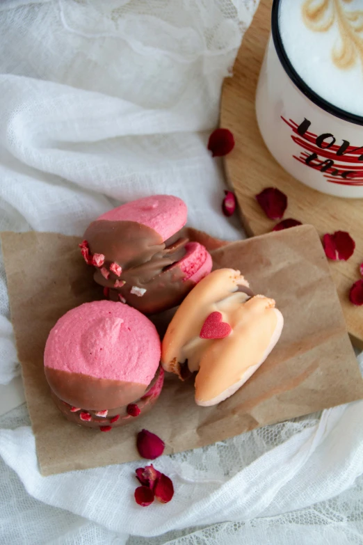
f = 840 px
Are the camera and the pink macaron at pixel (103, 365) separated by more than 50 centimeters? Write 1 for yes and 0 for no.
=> 0
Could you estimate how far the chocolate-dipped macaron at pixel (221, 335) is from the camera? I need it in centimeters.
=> around 30.6 centimeters
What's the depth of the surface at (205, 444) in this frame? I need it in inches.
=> around 12.9 inches
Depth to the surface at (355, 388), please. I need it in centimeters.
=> around 32.8 centimeters
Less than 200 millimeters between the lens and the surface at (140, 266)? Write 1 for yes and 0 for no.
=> 0
